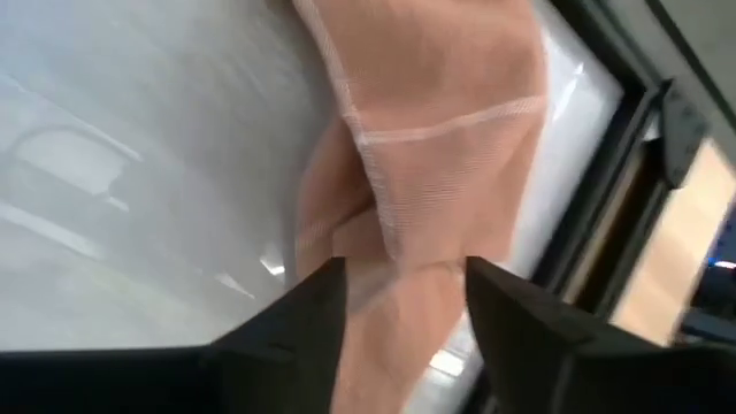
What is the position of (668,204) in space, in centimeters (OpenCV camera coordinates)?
(25.6, -0.4, 32.2)

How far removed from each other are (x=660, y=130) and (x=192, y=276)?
350 mm

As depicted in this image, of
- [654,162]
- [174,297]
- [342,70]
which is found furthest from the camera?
[654,162]

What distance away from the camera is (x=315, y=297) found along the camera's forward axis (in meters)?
0.078

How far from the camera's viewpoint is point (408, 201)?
0.513ft

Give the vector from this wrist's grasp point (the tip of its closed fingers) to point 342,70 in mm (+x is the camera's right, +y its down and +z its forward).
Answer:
(-23, -72, 36)

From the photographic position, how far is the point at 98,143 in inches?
6.46

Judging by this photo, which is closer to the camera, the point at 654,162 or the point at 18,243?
the point at 18,243

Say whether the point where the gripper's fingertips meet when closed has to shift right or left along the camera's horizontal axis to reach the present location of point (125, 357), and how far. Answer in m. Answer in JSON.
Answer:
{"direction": "left", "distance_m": 0.034}

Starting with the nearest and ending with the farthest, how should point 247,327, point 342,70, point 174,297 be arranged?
point 247,327, point 342,70, point 174,297

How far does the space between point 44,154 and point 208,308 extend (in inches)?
3.88

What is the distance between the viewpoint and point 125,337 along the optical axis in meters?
0.177

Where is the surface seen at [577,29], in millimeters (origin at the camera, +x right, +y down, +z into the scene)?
(142, -125, 258)

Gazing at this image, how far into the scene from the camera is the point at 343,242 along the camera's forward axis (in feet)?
0.583

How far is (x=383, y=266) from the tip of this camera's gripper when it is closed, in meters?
0.076

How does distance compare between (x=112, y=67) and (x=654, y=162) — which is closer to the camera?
(x=112, y=67)

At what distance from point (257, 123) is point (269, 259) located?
0.234ft

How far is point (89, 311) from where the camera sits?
17.0 centimetres

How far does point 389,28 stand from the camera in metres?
0.145

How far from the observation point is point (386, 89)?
0.150 meters

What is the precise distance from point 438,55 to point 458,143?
0.120 ft

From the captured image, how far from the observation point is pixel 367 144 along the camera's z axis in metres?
0.146

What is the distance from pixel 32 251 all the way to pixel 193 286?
0.066 m

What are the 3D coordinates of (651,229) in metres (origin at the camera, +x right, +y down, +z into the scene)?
(0.234, 0.017, 0.313)

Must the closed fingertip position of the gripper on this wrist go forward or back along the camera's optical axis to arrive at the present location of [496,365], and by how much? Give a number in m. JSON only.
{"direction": "back", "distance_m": 0.024}

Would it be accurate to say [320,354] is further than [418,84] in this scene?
No

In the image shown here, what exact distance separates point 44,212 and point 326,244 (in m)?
0.122
